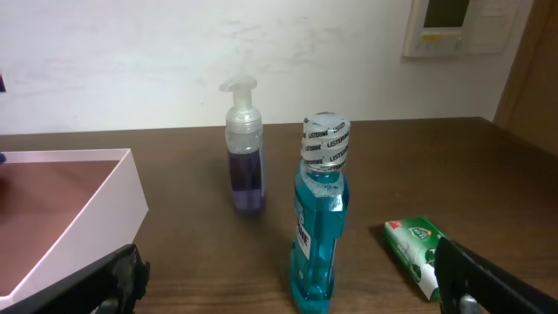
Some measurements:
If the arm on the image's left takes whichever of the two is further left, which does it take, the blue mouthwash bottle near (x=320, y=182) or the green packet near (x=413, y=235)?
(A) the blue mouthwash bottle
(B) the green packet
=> A
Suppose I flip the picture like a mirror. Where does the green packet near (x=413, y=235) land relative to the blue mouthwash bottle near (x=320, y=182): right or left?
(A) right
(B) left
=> B
